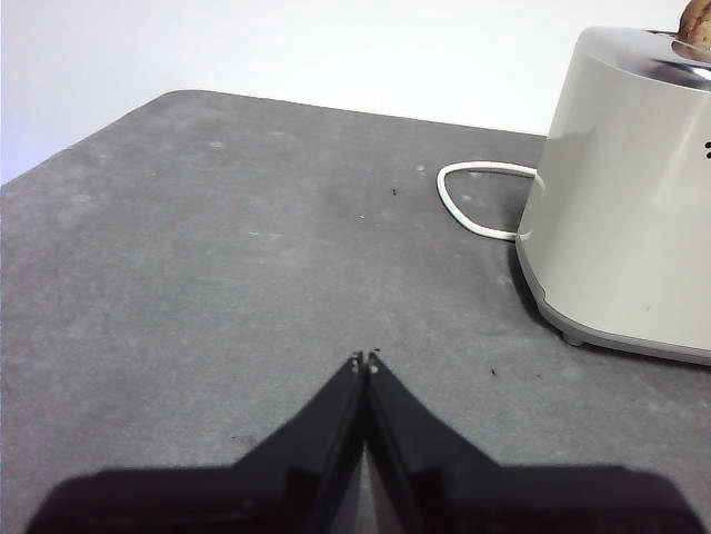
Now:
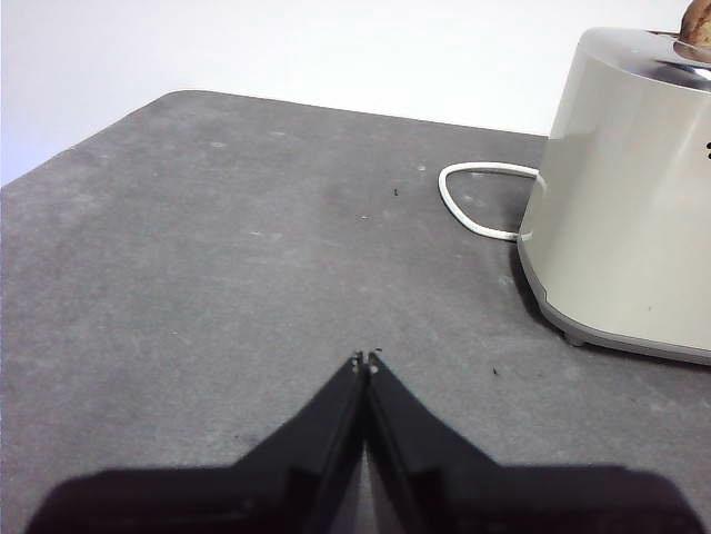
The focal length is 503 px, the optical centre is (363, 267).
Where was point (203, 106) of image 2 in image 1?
[202, 106]
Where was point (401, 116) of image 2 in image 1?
[400, 115]
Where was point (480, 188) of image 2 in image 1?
[479, 188]
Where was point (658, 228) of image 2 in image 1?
[656, 228]
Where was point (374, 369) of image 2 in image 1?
on the gripper
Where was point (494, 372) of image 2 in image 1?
[493, 372]
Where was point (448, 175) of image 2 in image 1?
[446, 174]
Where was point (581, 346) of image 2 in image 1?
[579, 346]
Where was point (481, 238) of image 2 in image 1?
[480, 238]
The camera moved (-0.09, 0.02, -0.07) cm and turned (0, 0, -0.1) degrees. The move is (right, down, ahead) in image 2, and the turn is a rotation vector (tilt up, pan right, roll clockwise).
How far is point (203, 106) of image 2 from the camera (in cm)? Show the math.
Same point in image 1: (202, 106)
Lens distortion: small
With the camera's turn undone = (202, 106) rotated by (0, 0, 0.1) degrees = (202, 106)
Shift in x = 202 - 203 = -1 px, too small to triangulate
Depth ≈ 70.6 cm
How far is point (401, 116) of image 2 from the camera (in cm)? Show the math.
Same point in image 1: (400, 115)
Lens distortion: small
With the camera's turn undone = (400, 115) rotated by (0, 0, 0.1) degrees = (400, 115)
Shift in x = 400 - 401 = -1 px, too small to triangulate
Depth ≈ 77.3 cm
